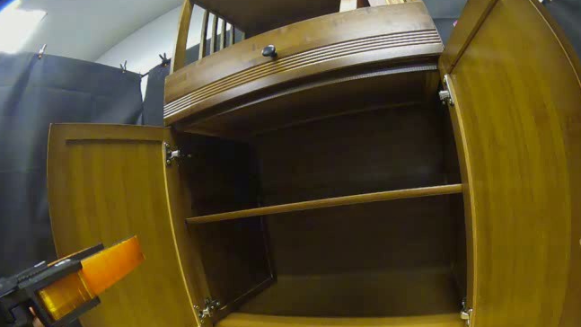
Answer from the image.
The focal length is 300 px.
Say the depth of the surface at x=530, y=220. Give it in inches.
6.8
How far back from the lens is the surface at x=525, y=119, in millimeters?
169
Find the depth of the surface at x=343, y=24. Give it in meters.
0.484
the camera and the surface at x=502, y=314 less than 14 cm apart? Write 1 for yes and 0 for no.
0
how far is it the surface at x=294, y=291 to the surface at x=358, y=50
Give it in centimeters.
72.0
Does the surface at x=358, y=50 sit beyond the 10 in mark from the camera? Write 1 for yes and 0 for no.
1
